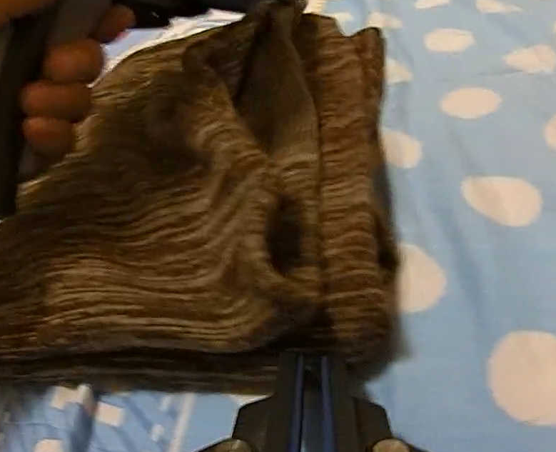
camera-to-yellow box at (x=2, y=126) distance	Can't see any yellow box
